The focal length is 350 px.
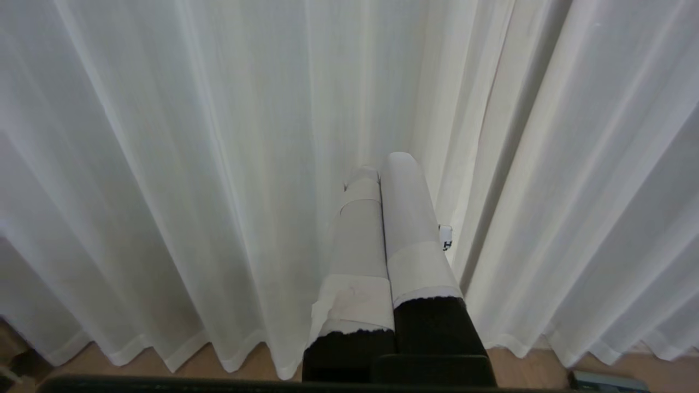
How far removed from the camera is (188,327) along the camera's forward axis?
109.0 cm

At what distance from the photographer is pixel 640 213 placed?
31.22 inches

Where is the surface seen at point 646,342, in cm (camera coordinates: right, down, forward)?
(99.8, 48.9, 118.1)

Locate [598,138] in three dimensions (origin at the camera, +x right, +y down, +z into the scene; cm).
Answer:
(45.5, -11.0, 64.5)

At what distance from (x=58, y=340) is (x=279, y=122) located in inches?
44.09

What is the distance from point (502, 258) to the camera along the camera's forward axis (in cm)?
83.6

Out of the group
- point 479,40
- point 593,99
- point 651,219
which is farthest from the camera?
point 651,219

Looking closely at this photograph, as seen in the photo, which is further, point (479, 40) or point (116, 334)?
point (116, 334)

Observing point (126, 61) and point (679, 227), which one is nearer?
point (126, 61)

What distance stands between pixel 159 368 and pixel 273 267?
68.3 centimetres

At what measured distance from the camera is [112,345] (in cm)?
109.1

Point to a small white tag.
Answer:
(445,238)

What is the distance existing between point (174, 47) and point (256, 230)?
35.4cm

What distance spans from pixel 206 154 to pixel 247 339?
714 mm

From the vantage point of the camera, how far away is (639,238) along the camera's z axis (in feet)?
2.674

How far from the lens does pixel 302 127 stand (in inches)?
23.89

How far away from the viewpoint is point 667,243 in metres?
0.774

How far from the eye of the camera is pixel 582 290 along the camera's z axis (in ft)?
3.271
